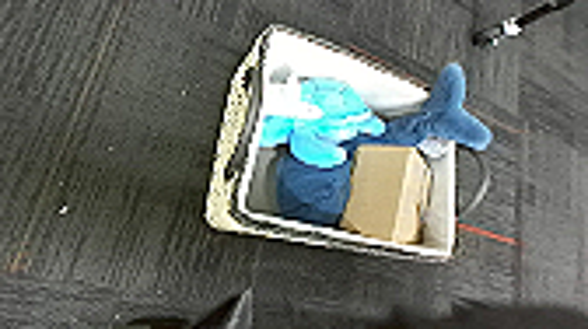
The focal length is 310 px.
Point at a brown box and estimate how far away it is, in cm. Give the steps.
Position in the image: (390, 176)
Edge pixels: (380, 236), (396, 149)
Span in the image = √((396 − 380)² + (236 − 149)²) = 88 px
True span ≈ 12.6 cm
Distance from the camera = focal length × true span / span in the image = 310 × 12.6 / 88 = 44.4 cm
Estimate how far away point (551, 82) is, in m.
1.050
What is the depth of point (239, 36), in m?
0.598
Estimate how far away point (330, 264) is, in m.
0.617
